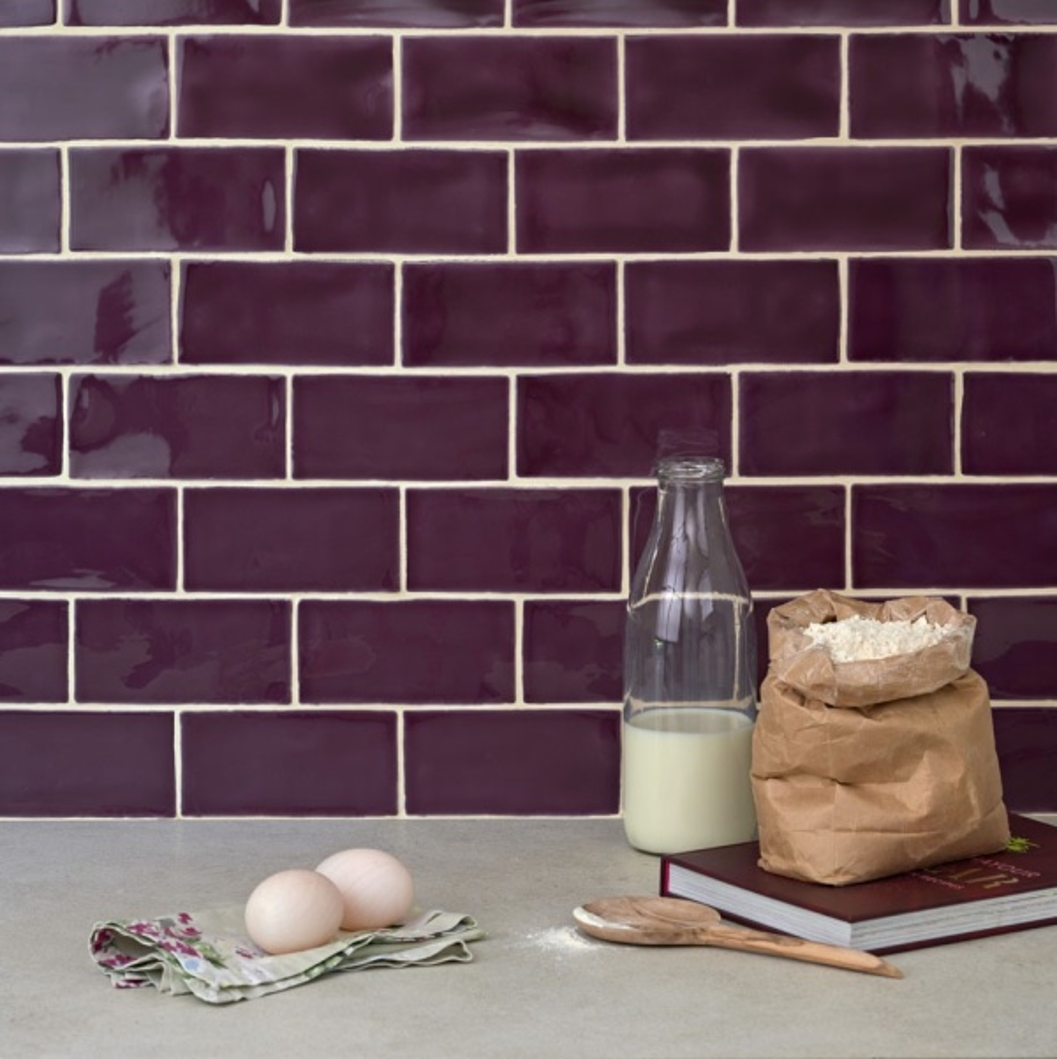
[request] If I'm looking through this camera, how far away is the glass milk bottle? Round it.
[reply] 6 feet
[request] Say whether the glossy purple tile at column 289, row 763 sits closer to the lens than the wooden spoon does. True or false?
[reply] false
[request] Does the surface at column 298, row 411 appear deeper in the image than the folded cloth napkin at column 259, row 973? True or false?
[reply] true
[request] Is the surface at column 1013, row 668 in front of the brown paper bag, as seen from the camera? True or false?
[reply] false
[request] Which is further off, the spoon handle or the surface at column 781, row 81?
[reply] the surface at column 781, row 81
[request] Range to the surface at column 545, row 471? Round it.
[reply] 6 feet
